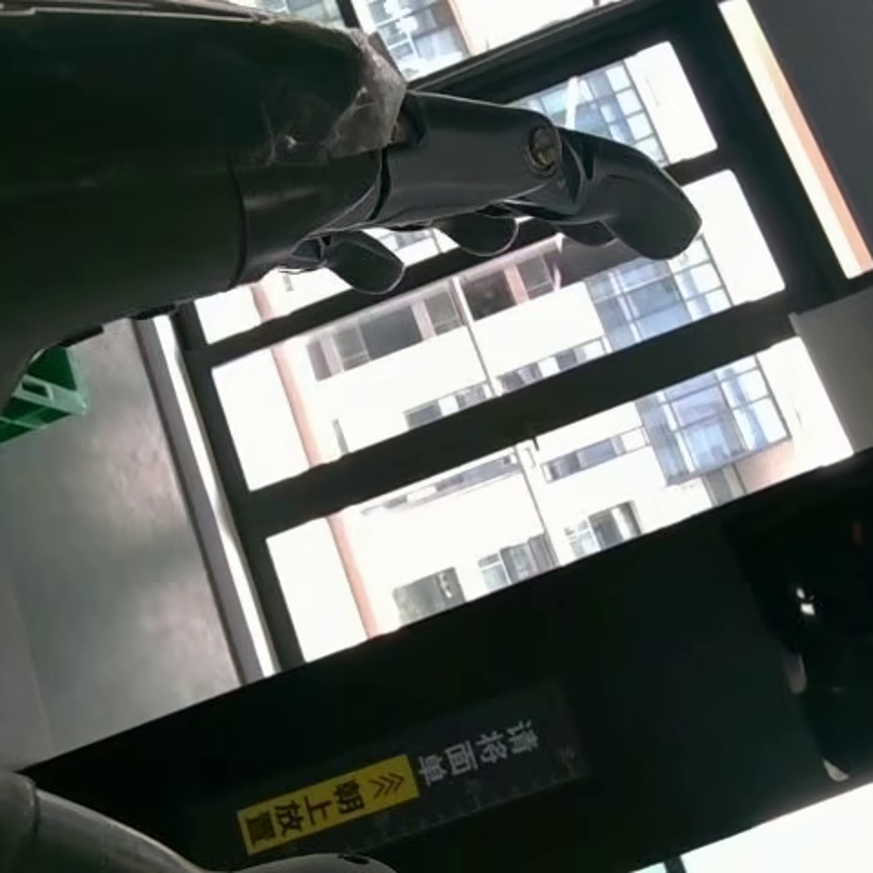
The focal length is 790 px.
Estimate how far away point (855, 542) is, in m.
0.34
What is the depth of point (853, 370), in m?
1.69
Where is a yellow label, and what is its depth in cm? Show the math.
Position in the image: (353, 795)
Edge pixels: (243, 833), (413, 775)
Size in pixels = √((413 - 243)² + (833 - 775)²) = 180 px
Actual size ≈ 8.2 cm
Depth = focal length · actual size / size in pixels = 790 · 8.2 / 180 = 36.0 cm
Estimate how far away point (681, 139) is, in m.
1.96
